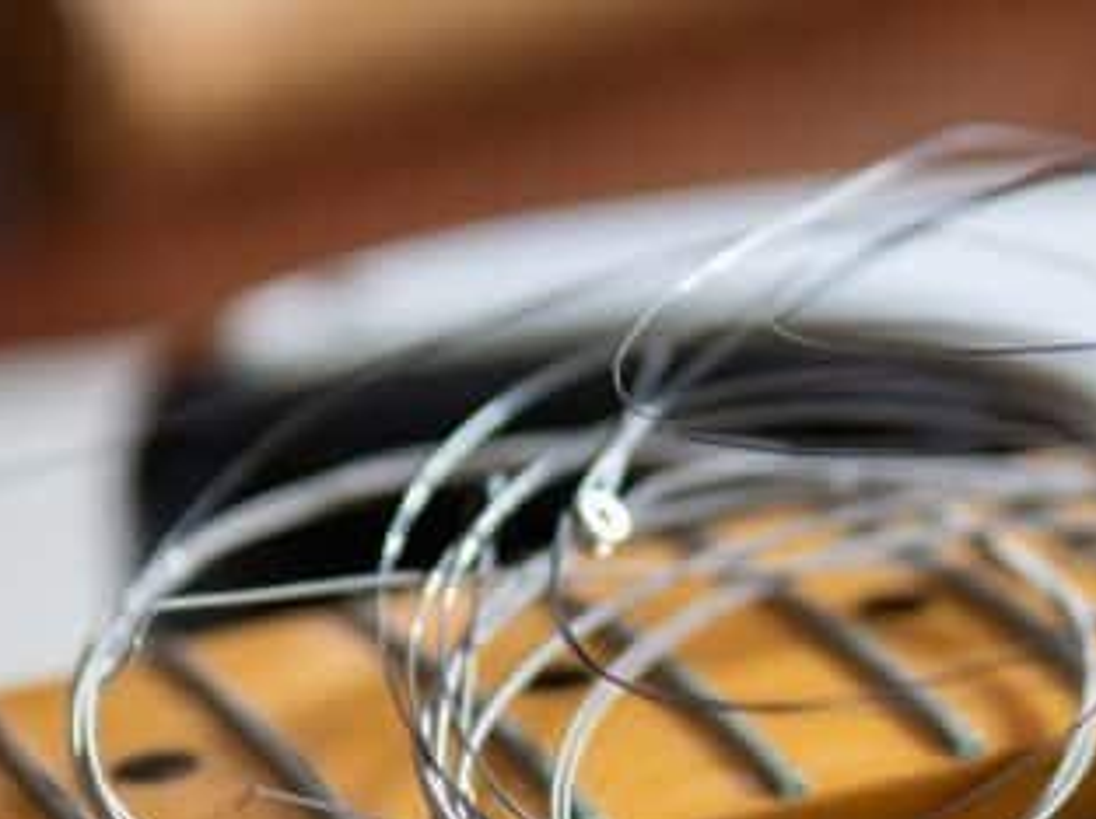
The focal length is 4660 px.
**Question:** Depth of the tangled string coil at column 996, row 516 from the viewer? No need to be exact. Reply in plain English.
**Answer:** The tangled string coil at column 996, row 516 has a depth from the camera of 49 centimetres.

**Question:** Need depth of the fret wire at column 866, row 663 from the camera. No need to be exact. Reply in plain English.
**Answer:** Relative to the camera, the fret wire at column 866, row 663 sits at a depth of 46 centimetres.

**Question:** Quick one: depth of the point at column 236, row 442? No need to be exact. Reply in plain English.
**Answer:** The depth of the point at column 236, row 442 is 55 centimetres.

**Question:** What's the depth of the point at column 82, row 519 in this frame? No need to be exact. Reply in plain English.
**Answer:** The point at column 82, row 519 lies at roughly 61 centimetres from the camera.

